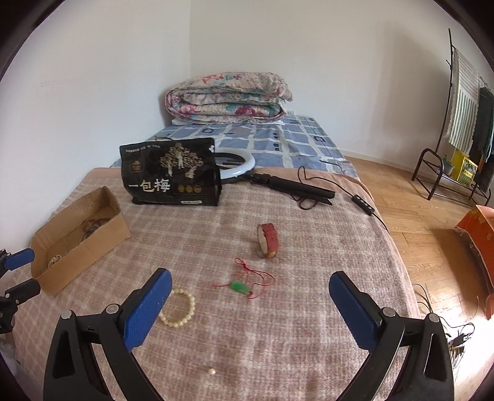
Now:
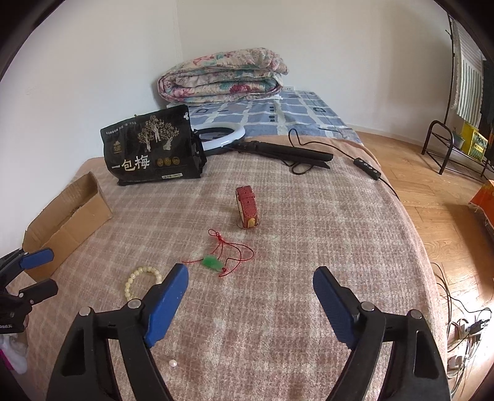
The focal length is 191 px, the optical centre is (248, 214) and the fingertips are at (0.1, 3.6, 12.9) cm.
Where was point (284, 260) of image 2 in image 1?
[298, 285]
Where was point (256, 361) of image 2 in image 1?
[281, 364]
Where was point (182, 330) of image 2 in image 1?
[219, 343]
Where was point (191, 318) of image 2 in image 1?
[226, 333]
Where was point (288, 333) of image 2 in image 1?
[304, 341]
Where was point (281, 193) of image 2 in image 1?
[292, 227]
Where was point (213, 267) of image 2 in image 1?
[241, 291]
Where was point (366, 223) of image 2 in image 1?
[361, 255]
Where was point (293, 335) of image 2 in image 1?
[308, 342]
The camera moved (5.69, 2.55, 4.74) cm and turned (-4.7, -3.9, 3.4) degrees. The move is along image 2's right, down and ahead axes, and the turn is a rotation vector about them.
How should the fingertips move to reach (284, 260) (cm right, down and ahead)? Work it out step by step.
Same point in image 1: (298, 285)
Lens distortion: too large to triangulate
Depth ≈ 22.5 cm
Right of the camera ≈ 4.4 cm
Down from the camera ≈ 5.6 cm
From the fingertips = (right, down, depth) - fingertips = (4.4, 5.6, 22.5) - (0.1, 3.6, 12.9) = (4.3, 2.0, 9.6) cm
Would closing now pinch that exact spot? no
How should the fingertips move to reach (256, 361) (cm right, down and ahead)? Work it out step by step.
Same point in image 1: (281, 364)
Lens distortion: too large to triangulate
Depth ≈ 14.5 cm
Right of the camera ≈ 0.8 cm
Down from the camera ≈ 14.5 cm
From the fingertips = (right, down, depth) - fingertips = (0.8, 14.5, 14.5) - (0.1, 3.6, 12.9) = (0.7, 10.9, 1.6) cm
Would closing now pinch that exact spot? no
